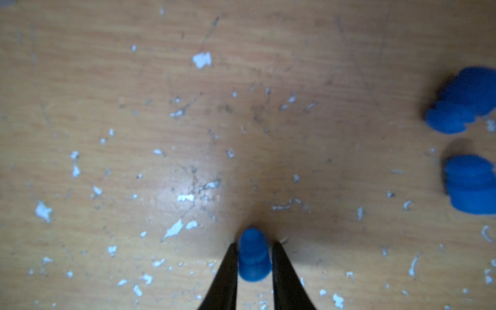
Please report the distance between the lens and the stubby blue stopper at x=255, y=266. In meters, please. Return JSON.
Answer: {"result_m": 0.08}
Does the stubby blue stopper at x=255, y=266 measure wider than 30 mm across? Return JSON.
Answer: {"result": false}
